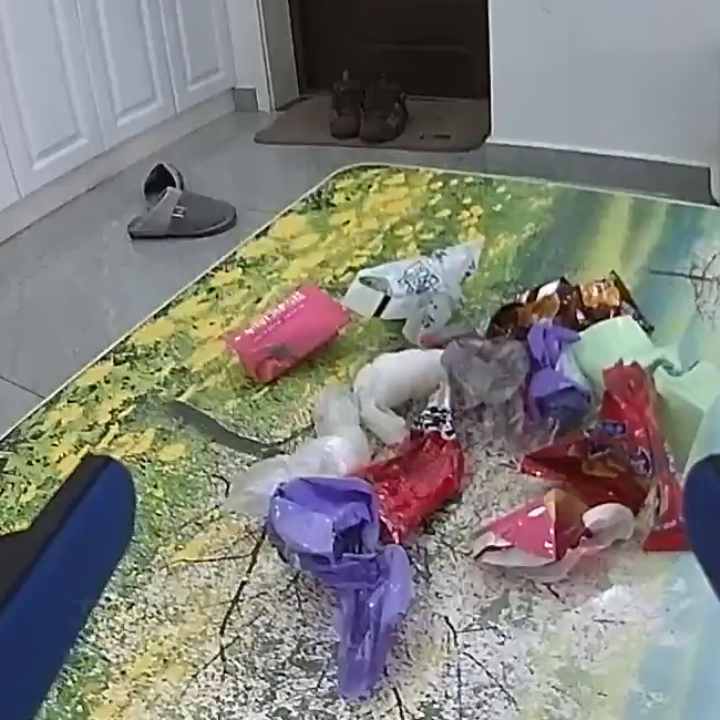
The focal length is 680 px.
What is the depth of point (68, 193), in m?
1.885
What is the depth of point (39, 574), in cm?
7.3
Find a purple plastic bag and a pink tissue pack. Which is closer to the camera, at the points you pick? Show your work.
Purple plastic bag: pixel (324, 518), depth ≈ 25.6 cm
Pink tissue pack: pixel (287, 333), depth ≈ 41.1 cm
Compare the depths: 25.6 < 41.1
Closer: purple plastic bag
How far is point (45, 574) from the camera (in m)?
0.074
